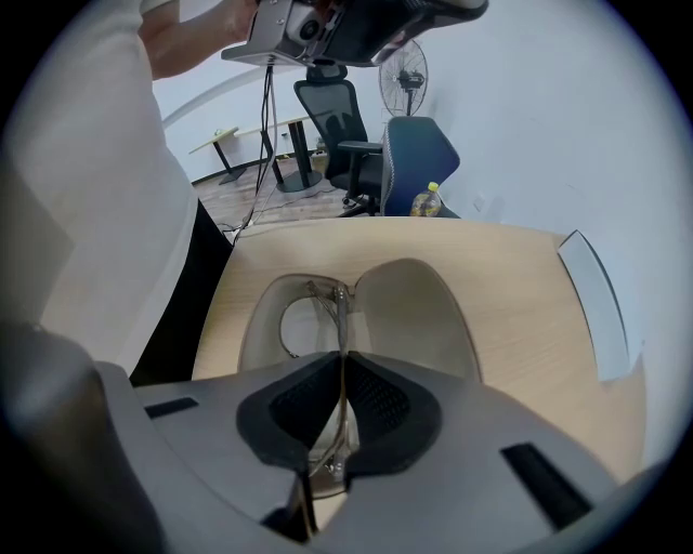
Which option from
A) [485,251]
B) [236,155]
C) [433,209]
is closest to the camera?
[485,251]

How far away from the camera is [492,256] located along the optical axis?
0.18 meters

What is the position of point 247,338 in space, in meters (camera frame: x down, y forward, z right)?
(0.066, 0.144, -0.101)

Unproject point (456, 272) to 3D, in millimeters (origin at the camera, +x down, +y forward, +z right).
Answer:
(-1, 172, 130)

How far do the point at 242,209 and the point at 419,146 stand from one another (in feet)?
5.59

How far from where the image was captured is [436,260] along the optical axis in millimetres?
183

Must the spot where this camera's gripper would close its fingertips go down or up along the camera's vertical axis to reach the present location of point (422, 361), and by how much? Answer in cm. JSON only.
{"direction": "down", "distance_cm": 3.2}

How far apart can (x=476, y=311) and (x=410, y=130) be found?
2.195 ft

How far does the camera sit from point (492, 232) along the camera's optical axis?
0.20 metres

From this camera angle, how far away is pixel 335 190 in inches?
60.51

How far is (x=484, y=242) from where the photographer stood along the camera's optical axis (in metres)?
0.19

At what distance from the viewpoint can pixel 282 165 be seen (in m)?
1.92

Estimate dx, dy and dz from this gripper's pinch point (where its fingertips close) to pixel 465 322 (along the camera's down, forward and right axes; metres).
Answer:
(-0.004, 0.031, 0.124)

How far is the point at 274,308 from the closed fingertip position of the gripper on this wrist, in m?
0.09

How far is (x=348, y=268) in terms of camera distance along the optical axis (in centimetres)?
18.3

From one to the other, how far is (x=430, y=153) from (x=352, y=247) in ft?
2.17

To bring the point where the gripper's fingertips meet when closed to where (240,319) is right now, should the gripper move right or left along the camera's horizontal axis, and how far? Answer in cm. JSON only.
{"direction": "left", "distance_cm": 10.9}

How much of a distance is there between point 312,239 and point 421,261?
14.0cm

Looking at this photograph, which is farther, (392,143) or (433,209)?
(433,209)

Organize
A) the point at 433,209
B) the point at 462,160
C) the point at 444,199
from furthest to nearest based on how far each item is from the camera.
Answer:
the point at 444,199, the point at 462,160, the point at 433,209

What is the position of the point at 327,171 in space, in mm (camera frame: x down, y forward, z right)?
(-605, 875, -114)

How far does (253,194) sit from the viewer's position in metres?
1.60

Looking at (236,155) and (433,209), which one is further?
(236,155)

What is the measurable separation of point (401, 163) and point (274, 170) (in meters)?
1.58

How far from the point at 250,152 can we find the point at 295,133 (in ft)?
4.05

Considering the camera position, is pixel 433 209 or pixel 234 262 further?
pixel 433 209

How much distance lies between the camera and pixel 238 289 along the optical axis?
176mm
